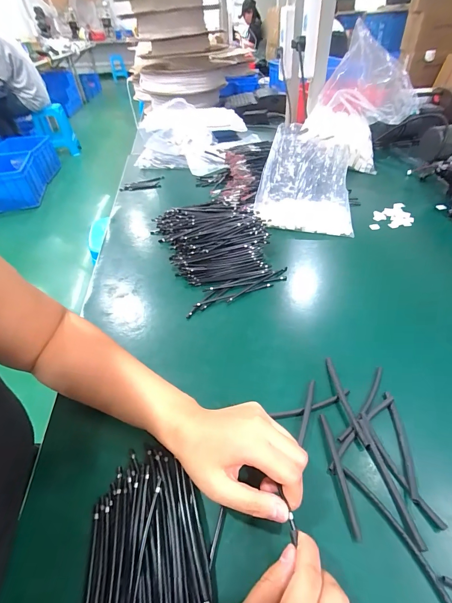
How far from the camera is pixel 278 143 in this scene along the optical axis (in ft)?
2.197

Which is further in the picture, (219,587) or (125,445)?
(125,445)

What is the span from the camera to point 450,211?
2.082 ft

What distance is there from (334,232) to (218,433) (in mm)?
492

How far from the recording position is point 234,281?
0.506 metres

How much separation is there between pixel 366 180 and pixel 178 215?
1.795 feet

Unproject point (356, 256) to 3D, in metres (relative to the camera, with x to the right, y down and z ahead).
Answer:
(0.272, -0.092, 0.597)

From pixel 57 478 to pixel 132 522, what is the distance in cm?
9.2

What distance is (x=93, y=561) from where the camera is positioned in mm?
249

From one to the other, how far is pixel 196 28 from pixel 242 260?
129.2 cm

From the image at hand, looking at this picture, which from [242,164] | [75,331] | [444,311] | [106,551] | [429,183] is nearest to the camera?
[106,551]

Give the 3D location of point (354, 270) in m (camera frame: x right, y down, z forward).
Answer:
(0.265, -0.064, 0.591)

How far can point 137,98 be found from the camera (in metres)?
1.845

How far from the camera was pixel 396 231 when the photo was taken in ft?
2.039

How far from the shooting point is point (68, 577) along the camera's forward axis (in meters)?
0.242

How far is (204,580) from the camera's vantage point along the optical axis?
229mm

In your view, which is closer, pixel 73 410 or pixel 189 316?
pixel 73 410

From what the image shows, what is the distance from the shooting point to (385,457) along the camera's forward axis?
291 millimetres

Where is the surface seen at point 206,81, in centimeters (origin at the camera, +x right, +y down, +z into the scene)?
(-8.6, -100.3, 138.2)

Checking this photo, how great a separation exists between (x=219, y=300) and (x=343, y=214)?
34.8cm

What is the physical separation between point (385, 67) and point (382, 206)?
438mm

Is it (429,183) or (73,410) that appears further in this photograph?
(429,183)

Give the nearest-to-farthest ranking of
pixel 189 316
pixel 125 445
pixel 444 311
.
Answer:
pixel 125 445 < pixel 189 316 < pixel 444 311
